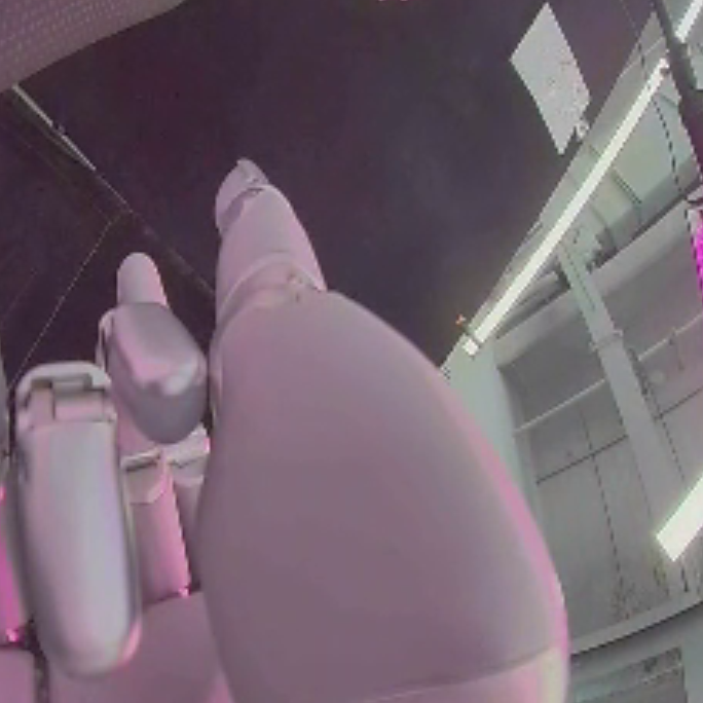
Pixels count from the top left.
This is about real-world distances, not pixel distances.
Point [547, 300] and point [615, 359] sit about 78 cm from each other.
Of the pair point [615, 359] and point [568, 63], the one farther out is point [615, 359].
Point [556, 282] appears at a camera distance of 277 cm.
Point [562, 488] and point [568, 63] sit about 203 cm from each other.
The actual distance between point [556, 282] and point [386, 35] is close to 233 cm.
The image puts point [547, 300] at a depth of 277 cm.
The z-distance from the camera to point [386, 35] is 87 cm.
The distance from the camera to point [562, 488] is 242 cm.
